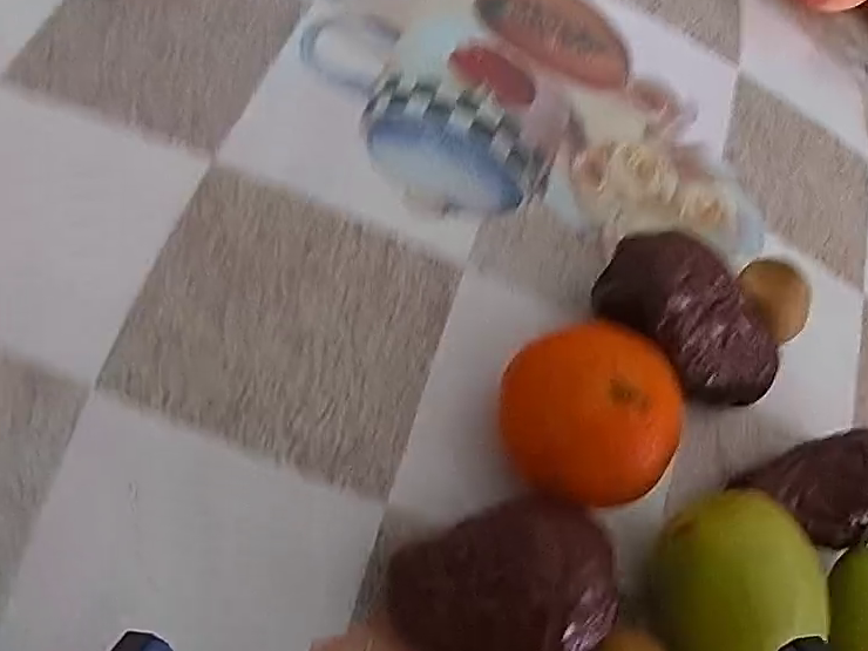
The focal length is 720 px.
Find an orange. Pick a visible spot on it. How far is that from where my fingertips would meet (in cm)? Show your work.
Where the fingertips would meet: at (466, 616), depth ≈ 13.1 cm
Orange: at (589, 414), depth ≈ 13.7 cm
Forward = object depth - fingertip depth = 13.7 - 13.1 = 0.6 cm
Right of the fingertips ≈ 2.3 cm
Down from the fingertips ≈ -3.7 cm
Distance = sqrt(forward^2 + right^2 + down^2) = sqrt(0.6^2 + 2.3^2 + (-3.7)^2) = 4.4 cm
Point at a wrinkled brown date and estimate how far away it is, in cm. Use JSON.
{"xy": [668, 287], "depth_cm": 15.0}
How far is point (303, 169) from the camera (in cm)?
16.1
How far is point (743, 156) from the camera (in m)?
0.21
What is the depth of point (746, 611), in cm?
13.7
